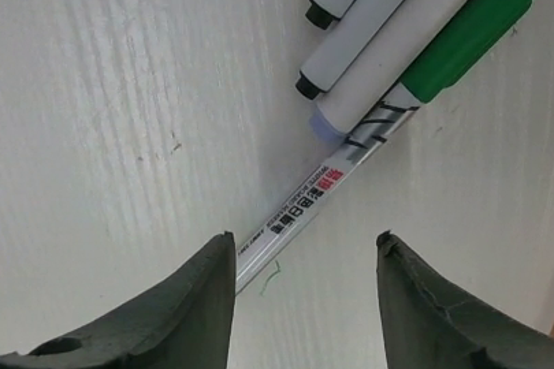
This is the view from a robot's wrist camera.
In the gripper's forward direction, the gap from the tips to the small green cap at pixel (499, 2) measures 4.1cm.
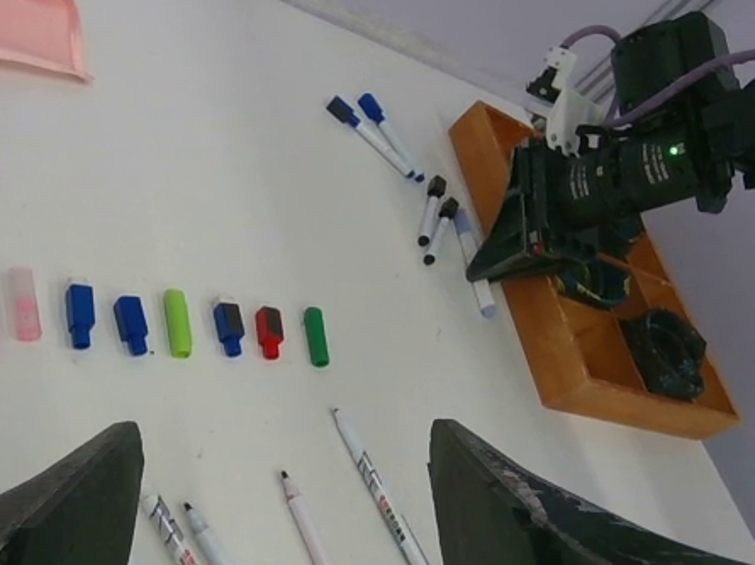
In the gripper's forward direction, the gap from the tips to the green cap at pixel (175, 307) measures 18.7cm.
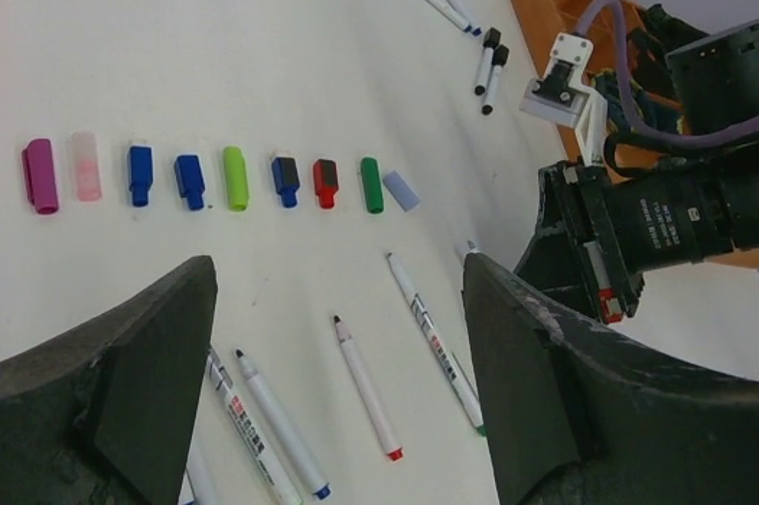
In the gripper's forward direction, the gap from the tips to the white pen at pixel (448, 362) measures 6.6cm.
